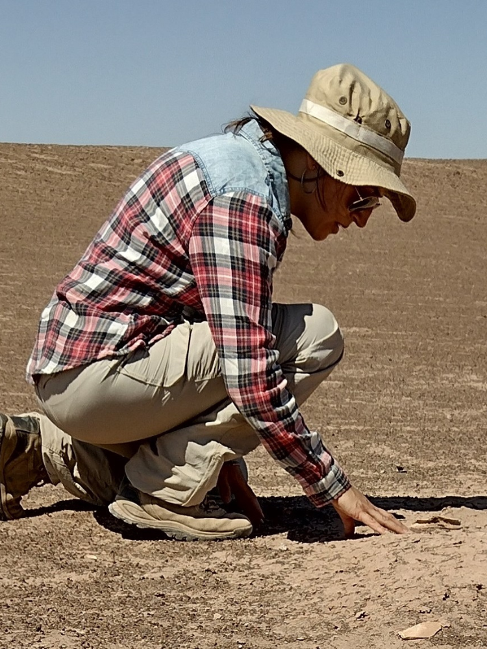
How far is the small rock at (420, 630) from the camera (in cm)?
263.9
